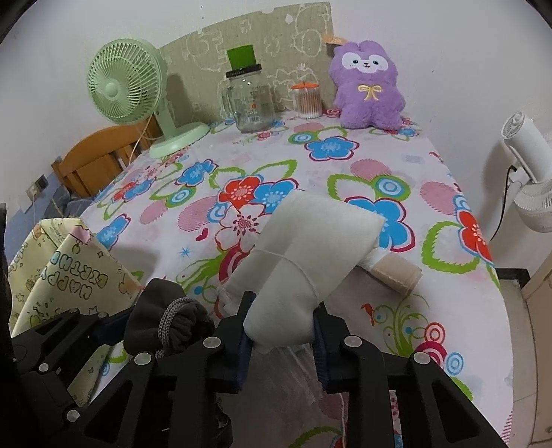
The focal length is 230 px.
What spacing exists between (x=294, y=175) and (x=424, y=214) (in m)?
0.164

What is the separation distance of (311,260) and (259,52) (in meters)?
0.553

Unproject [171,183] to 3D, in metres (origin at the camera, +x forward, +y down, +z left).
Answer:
(0.358, -0.071, 0.178)

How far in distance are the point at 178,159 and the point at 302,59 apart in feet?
1.180

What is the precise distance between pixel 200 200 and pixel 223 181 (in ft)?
0.147

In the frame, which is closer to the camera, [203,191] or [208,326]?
[208,326]

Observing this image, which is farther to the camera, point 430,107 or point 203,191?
point 430,107

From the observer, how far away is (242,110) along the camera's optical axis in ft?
1.351

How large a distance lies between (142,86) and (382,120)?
0.462 meters

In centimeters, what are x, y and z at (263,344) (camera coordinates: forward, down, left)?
(8.5, 5.0, 0.5)

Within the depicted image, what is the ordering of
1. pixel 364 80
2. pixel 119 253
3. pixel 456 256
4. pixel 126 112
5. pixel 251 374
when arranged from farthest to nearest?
1. pixel 126 112
2. pixel 364 80
3. pixel 119 253
4. pixel 456 256
5. pixel 251 374

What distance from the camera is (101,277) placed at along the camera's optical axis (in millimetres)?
151

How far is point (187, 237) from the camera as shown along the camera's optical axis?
9.55 inches

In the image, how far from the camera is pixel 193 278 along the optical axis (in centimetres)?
19.8

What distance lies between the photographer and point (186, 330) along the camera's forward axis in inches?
4.40

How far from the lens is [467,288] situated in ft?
0.433

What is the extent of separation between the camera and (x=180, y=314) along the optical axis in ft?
0.379

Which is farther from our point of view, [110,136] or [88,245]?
[110,136]

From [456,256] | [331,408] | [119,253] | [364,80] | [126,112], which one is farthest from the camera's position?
[126,112]

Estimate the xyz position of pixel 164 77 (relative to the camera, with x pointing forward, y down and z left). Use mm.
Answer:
(352, -301, 225)

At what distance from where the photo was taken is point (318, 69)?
1.442ft

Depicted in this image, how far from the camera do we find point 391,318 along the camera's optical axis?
0.136 m

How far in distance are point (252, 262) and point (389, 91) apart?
1.305 feet
